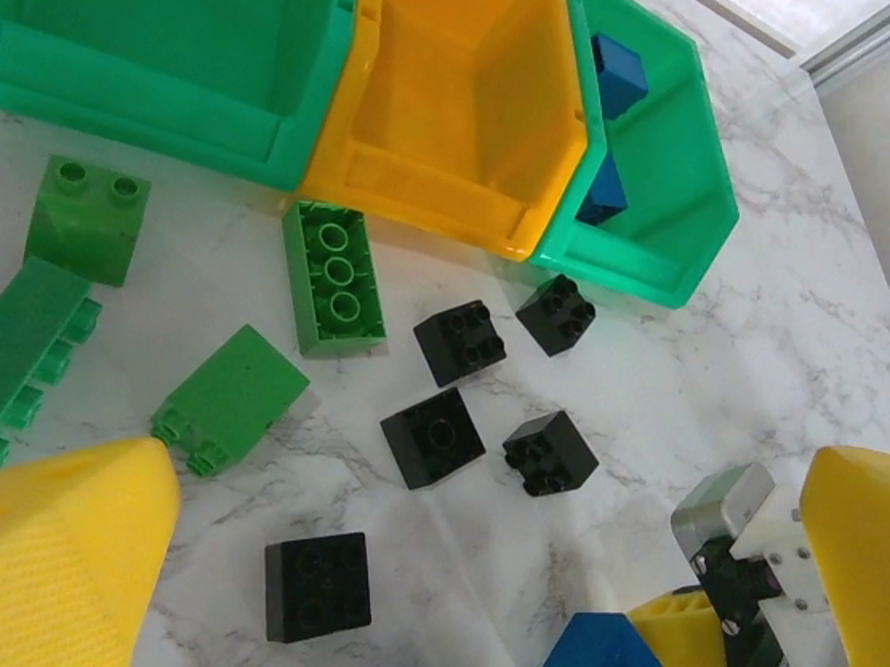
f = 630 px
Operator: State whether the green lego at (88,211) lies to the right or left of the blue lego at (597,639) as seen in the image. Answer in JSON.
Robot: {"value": "left"}
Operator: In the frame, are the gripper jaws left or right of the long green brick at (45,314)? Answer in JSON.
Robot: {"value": "right"}
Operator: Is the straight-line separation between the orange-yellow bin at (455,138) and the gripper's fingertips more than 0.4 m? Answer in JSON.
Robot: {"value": false}
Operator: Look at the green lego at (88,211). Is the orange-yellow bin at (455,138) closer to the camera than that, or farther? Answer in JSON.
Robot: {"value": "farther"}
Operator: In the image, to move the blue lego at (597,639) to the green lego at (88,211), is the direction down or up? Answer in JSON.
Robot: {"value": "up"}
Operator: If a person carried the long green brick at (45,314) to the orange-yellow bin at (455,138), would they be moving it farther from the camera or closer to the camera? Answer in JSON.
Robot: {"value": "farther"}
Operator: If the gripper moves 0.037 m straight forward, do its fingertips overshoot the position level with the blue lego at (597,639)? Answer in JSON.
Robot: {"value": false}
